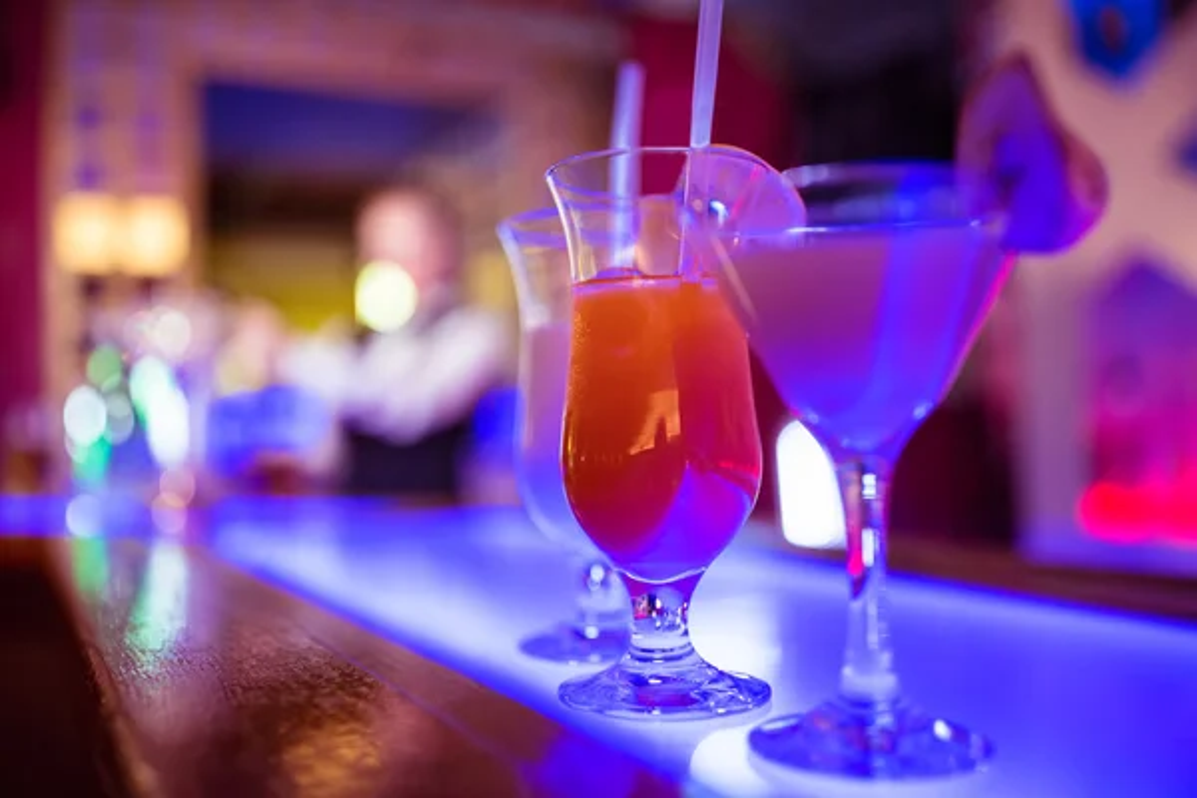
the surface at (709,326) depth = 57.1 centimetres.
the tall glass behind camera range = 67.8 centimetres.
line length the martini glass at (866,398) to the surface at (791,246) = 4.8 centimetres.
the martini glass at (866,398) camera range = 50.1 centimetres.
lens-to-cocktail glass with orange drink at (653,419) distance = 55.6 centimetres.
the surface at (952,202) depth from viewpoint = 49.8 centimetres.
